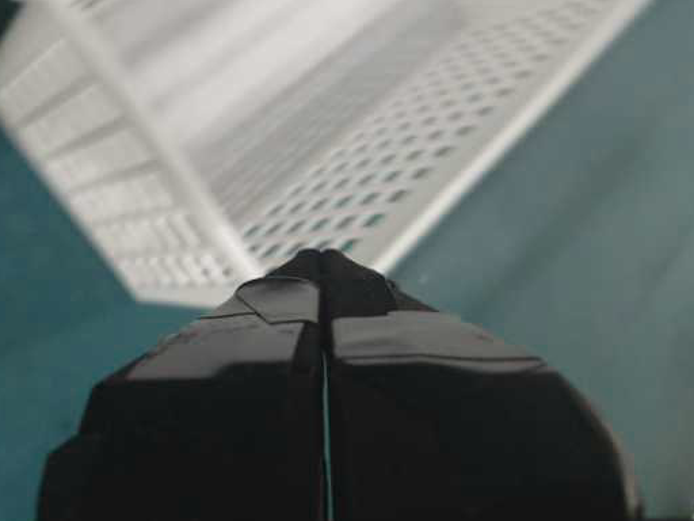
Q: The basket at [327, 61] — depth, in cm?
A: That's 43.8 centimetres.
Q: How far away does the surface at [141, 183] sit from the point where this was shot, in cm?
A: Its depth is about 27.8 centimetres.
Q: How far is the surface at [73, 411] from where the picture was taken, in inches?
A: Somewhere near 13.6 inches.
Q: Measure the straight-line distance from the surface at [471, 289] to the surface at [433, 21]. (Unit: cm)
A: approx 15.4 centimetres
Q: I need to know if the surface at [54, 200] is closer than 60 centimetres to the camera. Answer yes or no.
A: Yes
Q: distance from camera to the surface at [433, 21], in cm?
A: I'd say 48.5 centimetres.
